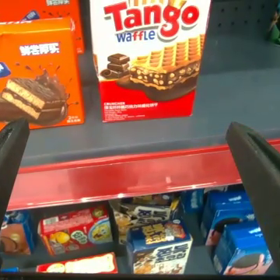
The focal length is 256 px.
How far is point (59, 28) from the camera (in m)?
0.213
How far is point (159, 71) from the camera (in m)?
0.243
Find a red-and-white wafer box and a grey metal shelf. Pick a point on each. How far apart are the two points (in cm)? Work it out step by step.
Red-and-white wafer box: pixel (150, 58), depth ≈ 23.5 cm
Grey metal shelf: pixel (170, 175), depth ≈ 25.0 cm
Gap in the image plane ≈ 11.2 cm
Depth gap = 25.0 − 23.5 = 1.5 cm
Distance = √(gap in the image plane² + depth gap²) = √(11.2² + 1.5²) = 11.3 cm
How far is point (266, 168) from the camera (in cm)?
9.5
